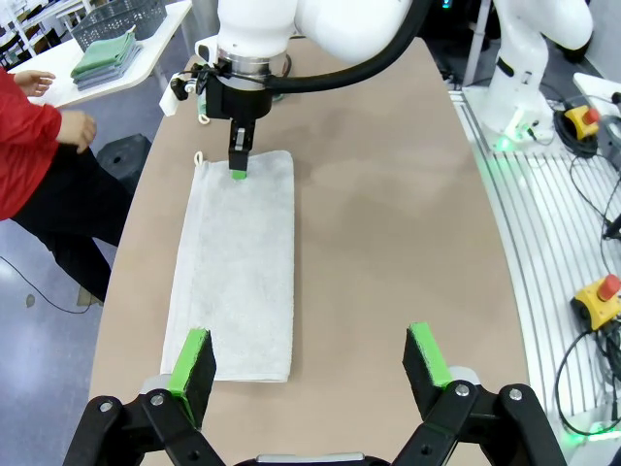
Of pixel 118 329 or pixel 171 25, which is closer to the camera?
pixel 118 329

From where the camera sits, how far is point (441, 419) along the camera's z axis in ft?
0.27

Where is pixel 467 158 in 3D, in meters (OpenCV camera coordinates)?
(0.269, -0.137, 0.549)

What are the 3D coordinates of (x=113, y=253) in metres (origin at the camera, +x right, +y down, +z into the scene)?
(-0.995, 0.076, 1.593)

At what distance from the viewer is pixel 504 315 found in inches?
16.31

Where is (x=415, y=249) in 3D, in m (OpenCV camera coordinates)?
(0.148, 0.015, 0.475)

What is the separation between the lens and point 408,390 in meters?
0.38

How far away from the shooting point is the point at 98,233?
2.969 ft

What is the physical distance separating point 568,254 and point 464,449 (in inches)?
18.97

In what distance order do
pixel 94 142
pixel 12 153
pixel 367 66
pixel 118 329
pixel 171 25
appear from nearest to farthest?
pixel 367 66, pixel 118 329, pixel 12 153, pixel 171 25, pixel 94 142

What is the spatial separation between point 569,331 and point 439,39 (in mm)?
2523

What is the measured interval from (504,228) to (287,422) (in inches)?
21.43

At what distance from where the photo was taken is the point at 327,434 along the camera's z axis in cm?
36.5

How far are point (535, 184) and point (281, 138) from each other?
567 millimetres

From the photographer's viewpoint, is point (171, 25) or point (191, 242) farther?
point (171, 25)

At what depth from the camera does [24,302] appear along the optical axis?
1.49 m

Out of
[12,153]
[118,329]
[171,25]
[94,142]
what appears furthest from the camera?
[94,142]

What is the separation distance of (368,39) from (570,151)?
739 millimetres

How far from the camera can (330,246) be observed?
490 millimetres

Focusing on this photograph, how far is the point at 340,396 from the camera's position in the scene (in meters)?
0.39

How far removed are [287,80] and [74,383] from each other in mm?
1620

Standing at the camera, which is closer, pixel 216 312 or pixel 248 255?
pixel 216 312

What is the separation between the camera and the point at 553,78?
2046 mm
